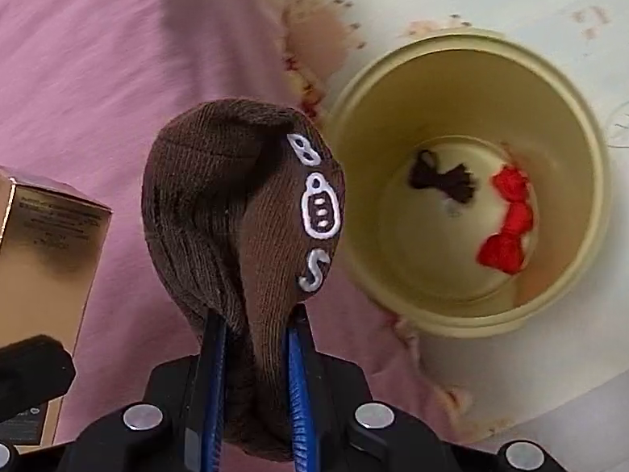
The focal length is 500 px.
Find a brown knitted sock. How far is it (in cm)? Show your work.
Position in the image: (247, 206)
Edge pixels: (150, 255), (317, 291)
Span in the image = √((317 − 150)² + (291 − 255)²) = 171 px
True span ≈ 4.3 cm
Depth = focal length × true span ÷ span in the image = 500 × 4.3 ÷ 171 = 12.6 cm
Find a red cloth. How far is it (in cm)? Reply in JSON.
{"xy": [509, 221], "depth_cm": 62.0}
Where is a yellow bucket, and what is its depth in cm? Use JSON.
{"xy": [568, 269], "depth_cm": 37.4}
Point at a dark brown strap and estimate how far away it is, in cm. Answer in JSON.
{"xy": [431, 177], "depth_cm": 67.9}
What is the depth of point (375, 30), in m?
0.769
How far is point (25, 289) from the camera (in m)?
0.139
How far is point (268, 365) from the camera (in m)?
0.110
